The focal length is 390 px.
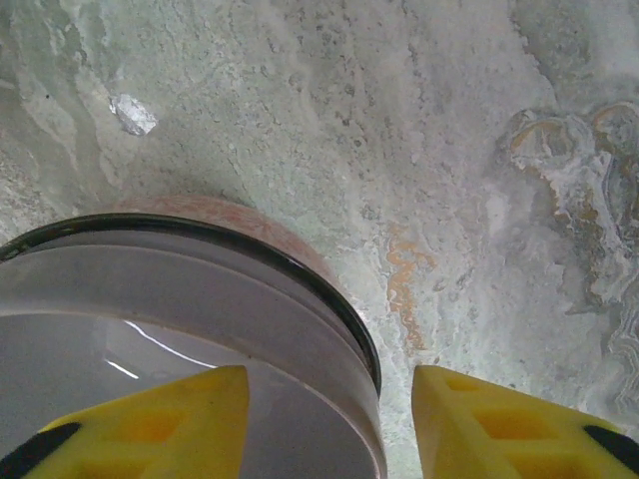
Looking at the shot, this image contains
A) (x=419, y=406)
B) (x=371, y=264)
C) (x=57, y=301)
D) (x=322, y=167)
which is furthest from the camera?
(x=371, y=264)

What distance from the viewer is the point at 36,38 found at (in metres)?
0.115

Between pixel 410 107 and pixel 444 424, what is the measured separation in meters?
0.096

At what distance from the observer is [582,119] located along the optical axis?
0.424ft

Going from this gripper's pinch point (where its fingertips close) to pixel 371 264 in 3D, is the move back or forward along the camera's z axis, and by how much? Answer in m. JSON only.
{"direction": "forward", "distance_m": 0.068}

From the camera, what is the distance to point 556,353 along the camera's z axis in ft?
0.622

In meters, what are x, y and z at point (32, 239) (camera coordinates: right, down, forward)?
(-0.060, 0.000, 0.079)

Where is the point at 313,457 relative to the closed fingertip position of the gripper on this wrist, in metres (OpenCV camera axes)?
(-0.005, 0.030, 0.023)

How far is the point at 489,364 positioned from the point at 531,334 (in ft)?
0.084

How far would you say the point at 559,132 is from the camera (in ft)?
0.432

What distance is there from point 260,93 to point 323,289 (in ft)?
0.231

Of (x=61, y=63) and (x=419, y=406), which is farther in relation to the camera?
(x=61, y=63)

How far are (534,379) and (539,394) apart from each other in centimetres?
1.4

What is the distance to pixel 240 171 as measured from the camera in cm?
13.9

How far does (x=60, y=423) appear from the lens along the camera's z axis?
6.4cm

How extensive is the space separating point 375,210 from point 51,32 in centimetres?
11.7

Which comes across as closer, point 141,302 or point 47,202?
point 141,302

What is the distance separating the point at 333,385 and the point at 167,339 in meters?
0.075

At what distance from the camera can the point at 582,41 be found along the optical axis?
0.117 m

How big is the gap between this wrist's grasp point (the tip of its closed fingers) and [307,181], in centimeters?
7.4

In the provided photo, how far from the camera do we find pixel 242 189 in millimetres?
142

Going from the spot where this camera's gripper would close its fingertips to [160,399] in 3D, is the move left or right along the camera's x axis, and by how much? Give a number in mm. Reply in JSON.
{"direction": "left", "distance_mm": 32}

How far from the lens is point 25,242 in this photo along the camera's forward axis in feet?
0.260

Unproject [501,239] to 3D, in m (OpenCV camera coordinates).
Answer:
(0.070, 0.000, 0.154)

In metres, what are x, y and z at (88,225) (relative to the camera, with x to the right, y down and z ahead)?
(-0.048, -0.003, 0.079)

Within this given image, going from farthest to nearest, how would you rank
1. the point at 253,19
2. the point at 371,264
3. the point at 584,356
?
the point at 584,356, the point at 371,264, the point at 253,19
